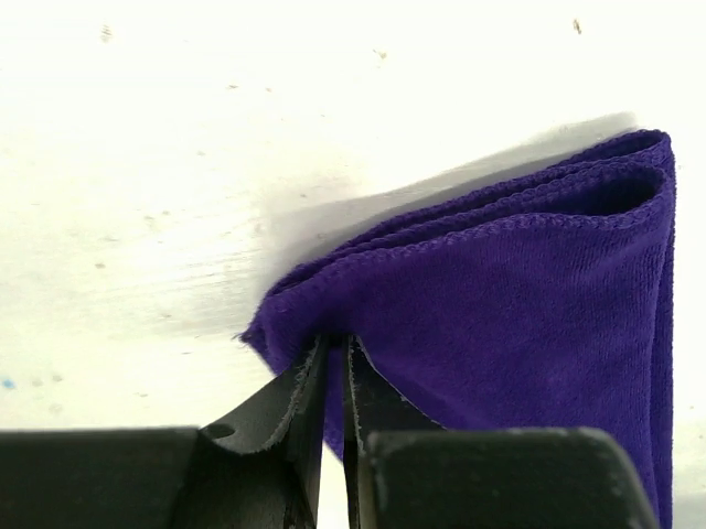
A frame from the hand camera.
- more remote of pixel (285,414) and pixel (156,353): pixel (156,353)
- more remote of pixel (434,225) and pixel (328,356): pixel (434,225)
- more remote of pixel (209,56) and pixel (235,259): pixel (235,259)
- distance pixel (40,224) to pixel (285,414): 11 centimeters
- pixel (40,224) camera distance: 14 centimeters
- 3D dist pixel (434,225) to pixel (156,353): 11 centimeters
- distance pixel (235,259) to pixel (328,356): 5 centimeters
